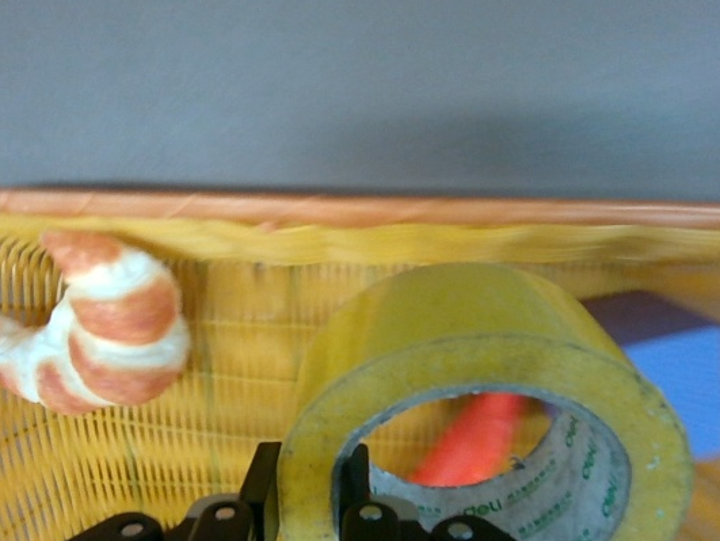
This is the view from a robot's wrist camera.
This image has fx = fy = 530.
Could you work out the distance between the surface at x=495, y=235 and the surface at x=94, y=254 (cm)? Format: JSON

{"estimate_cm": 17.2}

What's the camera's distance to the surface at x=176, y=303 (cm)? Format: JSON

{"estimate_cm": 24.7}

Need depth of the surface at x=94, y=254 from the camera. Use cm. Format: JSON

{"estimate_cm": 22.3}

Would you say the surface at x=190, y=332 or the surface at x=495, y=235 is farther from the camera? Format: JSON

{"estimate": "surface at x=190, y=332"}

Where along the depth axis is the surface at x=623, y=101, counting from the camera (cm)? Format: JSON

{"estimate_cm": 26.4}

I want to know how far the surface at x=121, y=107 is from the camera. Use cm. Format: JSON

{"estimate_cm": 25.9}

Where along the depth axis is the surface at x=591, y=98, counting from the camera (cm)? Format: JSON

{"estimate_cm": 26.4}

